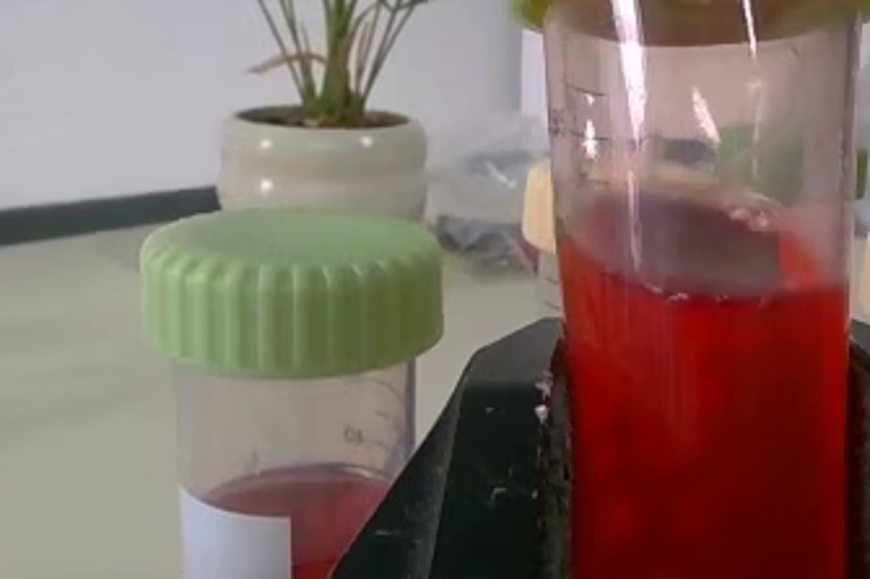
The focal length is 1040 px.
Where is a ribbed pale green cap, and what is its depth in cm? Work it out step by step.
Location: (258, 292)
Edges: (144, 294), (440, 294)
Size in pixels = 440 - 144 = 296 px
True size: about 3.4 cm
Depth = focal length * true size / size in pixels = 1040 * 3.4 / 296 = 11.9 cm
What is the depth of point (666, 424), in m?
0.079
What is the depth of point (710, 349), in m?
0.078
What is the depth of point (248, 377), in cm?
11.6
